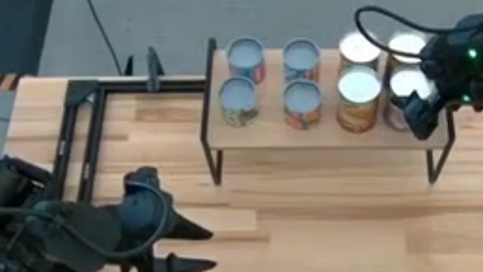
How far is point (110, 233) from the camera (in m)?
0.616
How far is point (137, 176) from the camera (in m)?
0.625
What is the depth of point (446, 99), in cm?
84.9
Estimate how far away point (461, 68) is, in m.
0.815
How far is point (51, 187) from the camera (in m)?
0.576
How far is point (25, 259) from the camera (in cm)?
87.4
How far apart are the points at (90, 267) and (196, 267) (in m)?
0.114
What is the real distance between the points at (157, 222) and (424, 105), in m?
0.407
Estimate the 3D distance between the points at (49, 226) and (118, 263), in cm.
12.9
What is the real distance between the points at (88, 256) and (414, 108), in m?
0.472
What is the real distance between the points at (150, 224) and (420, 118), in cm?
40.3
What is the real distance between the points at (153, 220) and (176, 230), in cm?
11.1
